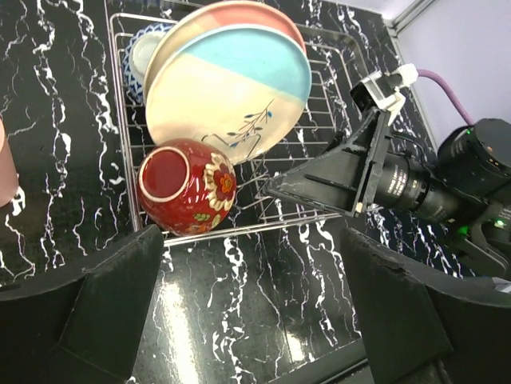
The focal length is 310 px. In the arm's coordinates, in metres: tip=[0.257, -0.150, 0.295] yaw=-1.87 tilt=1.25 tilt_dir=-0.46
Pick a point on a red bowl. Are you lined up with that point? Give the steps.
Red bowl: at (187, 178)
Going straight down, the gripper lands at: (157, 280)
Error right in the picture ≈ -0.001 m
Error up in the picture ≈ 0.090 m
Picture right, in the arm's axes = (cos(yaw), sin(yaw)) = (cos(-1.87), sin(-1.87)) = (-0.295, -0.956)
Picture up, in the arm's axes = (-sin(yaw), cos(yaw)) = (0.956, -0.295)
Move = error right × picture right + error up × picture up = -0.001 × (-0.295, -0.956) + 0.090 × (0.956, -0.295) = (0.086, -0.026) m
Target = tip + move = (0.257, -0.150) + (0.086, -0.026) = (0.343, -0.176) m
Distance to move = √(0.086² + (-0.026)²) = 0.090 m
Lined up (within 0.02 m)? 0.090 ≥ 0.02, so no
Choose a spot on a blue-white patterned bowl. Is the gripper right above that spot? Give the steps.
Blue-white patterned bowl: at (142, 44)
Going straight down, the gripper lands at: (157, 280)
Error right in the picture ≈ -0.064 m
Error up in the picture ≈ 0.258 m
Picture right, in the arm's axes = (cos(yaw), sin(yaw)) = (cos(-1.87), sin(-1.87)) = (-0.295, -0.956)
Picture up, in the arm's axes = (-sin(yaw), cos(yaw)) = (0.956, -0.295)
Move = error right × picture right + error up × picture up = -0.064 × (-0.295, -0.956) + 0.258 × (0.956, -0.295) = (0.266, -0.015) m
Target = tip + move = (0.257, -0.150) + (0.266, -0.015) = (0.523, -0.165) m
Distance to move = √(0.266² + (-0.015)²) = 0.266 m
Lined up (within 0.02 m)? 0.266 ≥ 0.02, so no
